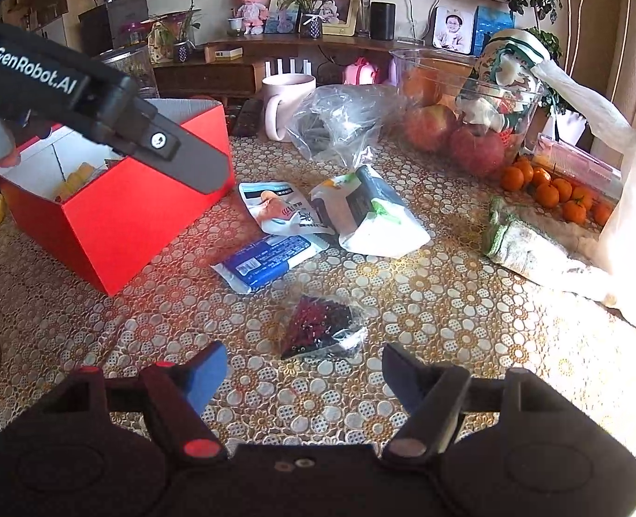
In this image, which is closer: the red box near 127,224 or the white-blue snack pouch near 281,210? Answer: red box
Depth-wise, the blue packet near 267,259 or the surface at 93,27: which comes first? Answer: blue packet near 267,259
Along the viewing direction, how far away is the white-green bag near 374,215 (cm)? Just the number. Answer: 29.7
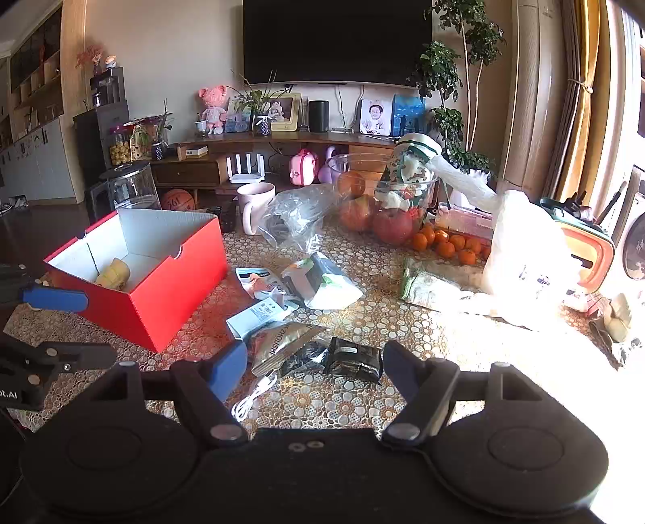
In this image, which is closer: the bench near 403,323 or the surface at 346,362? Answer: surface at 346,362
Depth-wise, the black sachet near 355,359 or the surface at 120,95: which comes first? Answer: black sachet near 355,359
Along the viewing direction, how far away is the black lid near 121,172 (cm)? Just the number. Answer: 52.1
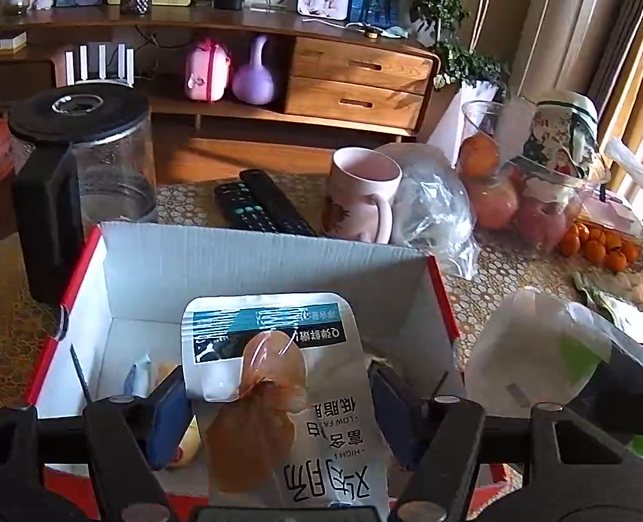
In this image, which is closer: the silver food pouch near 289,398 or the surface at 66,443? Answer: surface at 66,443
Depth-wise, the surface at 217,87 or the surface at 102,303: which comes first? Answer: surface at 102,303
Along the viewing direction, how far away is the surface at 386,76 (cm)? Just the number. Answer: 158.8
